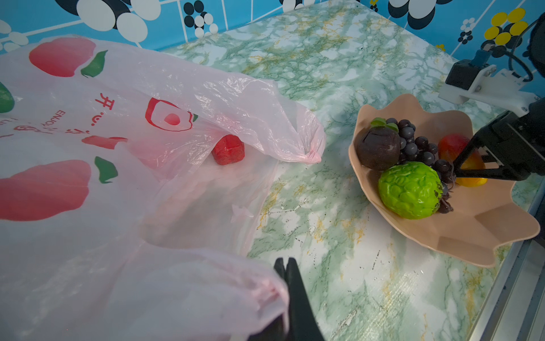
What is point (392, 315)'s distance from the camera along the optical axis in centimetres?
23.3

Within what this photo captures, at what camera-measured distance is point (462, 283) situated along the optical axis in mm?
258

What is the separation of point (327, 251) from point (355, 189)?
104 millimetres

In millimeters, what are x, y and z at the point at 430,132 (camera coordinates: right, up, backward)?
(264, 43, -346)

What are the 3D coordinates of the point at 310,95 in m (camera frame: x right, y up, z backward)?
(0.056, 0.126, -0.414)

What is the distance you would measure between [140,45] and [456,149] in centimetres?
66.9

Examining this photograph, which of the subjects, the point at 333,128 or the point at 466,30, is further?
the point at 466,30

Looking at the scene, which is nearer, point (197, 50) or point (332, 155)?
point (332, 155)

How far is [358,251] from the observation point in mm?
266

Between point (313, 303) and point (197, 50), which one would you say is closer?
point (313, 303)

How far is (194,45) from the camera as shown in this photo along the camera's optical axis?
47.1 cm

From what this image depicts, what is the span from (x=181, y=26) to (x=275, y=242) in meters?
0.53

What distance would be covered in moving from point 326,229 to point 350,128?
193 mm

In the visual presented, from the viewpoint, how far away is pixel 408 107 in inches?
13.41

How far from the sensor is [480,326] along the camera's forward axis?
0.23m

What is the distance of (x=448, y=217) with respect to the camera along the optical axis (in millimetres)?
283

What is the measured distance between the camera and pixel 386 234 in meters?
0.28

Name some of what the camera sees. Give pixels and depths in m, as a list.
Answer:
- grapes (419, 144): 0.307 m
- bumpy green fruit (409, 189): 0.238 m
- brown fruit (377, 148): 0.259 m
